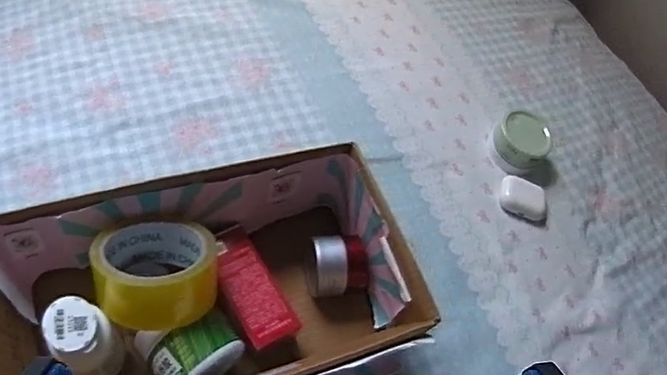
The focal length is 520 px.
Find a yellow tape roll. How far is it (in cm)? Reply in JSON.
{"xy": [125, 299], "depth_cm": 34.5}
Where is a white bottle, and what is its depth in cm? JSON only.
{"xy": [83, 338], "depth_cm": 31.1}
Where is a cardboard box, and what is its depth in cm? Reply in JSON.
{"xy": [285, 200], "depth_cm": 46.1}
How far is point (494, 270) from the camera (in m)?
0.51
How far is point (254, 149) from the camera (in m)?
0.53
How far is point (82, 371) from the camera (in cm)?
33.7
